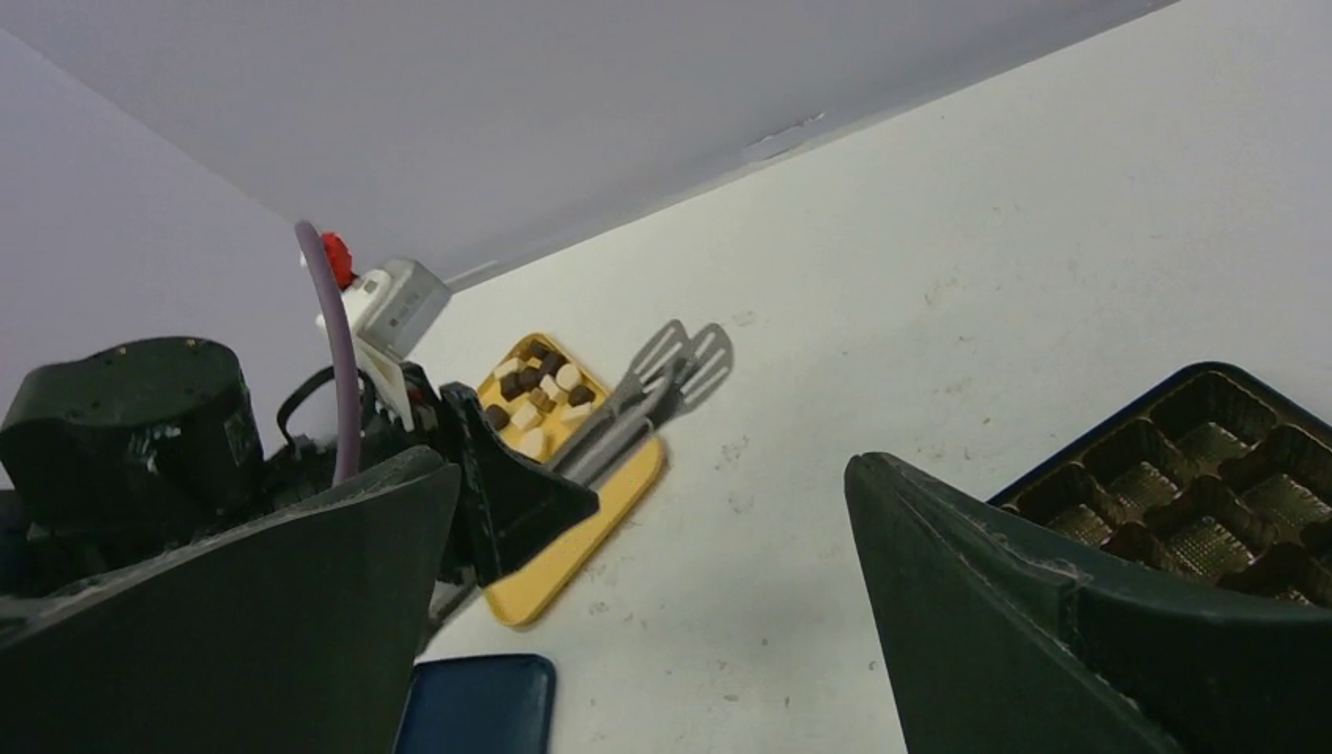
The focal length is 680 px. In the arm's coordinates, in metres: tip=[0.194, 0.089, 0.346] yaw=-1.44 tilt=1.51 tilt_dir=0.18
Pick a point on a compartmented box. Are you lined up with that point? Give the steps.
Compartmented box: pixel (1186, 487)
Where the gripper would land if it went straight down: (982, 706)
Offset right in the image ≈ 0.135 m
Offset up in the image ≈ 0.089 m
Image right, in the arm's axes = (cos(yaw), sin(yaw)) = (cos(-1.44), sin(-1.44)) = (0.130, -0.991)
Image up, in the arm's axes = (-sin(yaw), cos(yaw)) = (0.991, 0.130)
Move = offset right × image right + offset up × image up = 0.135 × (0.130, -0.991) + 0.089 × (0.991, 0.130) = (0.106, -0.122) m
Target = tip + move = (0.194, 0.089) + (0.106, -0.122) = (0.300, -0.033) m
Length of the move = √(0.106² + (-0.122)²) = 0.162 m
Lined up (within 0.02 m)? 0.162 ≥ 0.02, so no
